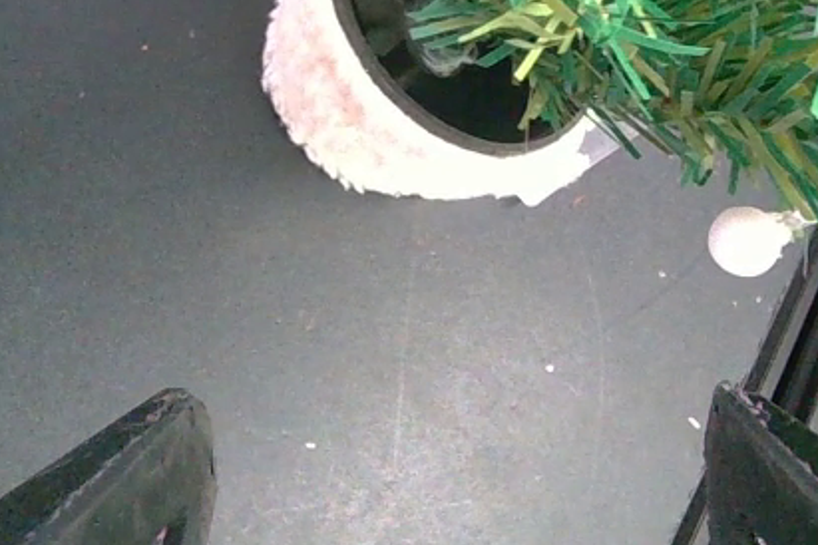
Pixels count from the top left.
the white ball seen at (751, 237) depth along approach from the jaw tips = 7.6 centimeters
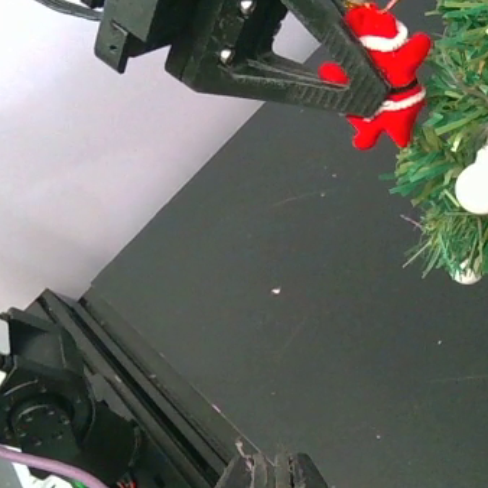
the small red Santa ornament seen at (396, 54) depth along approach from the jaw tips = 15.6 centimeters
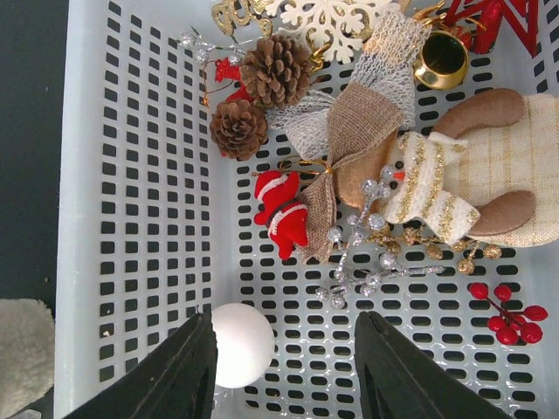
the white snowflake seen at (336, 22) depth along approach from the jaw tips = 17.3 centimeters
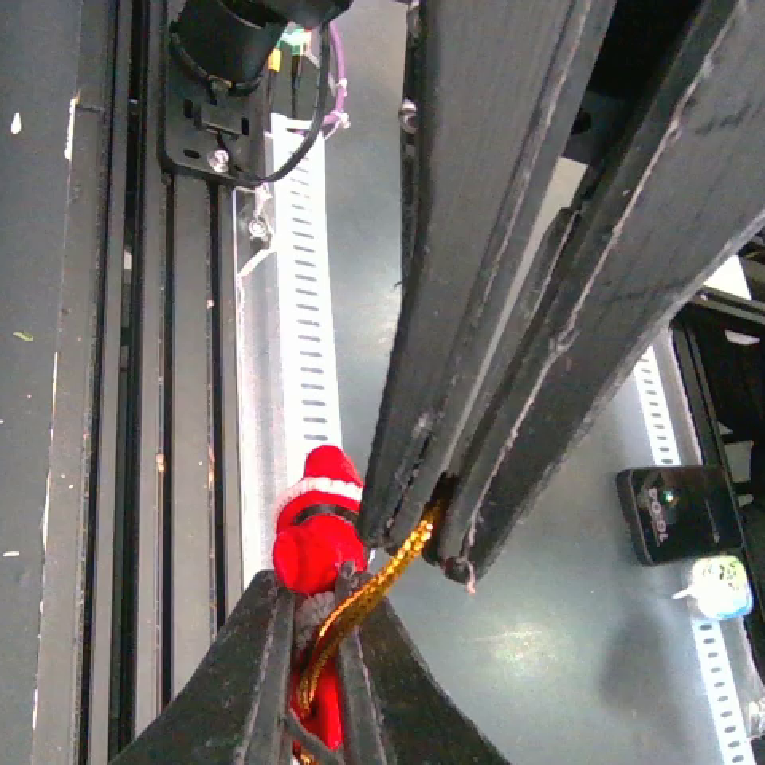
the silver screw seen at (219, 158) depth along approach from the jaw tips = 35.4 centimeters
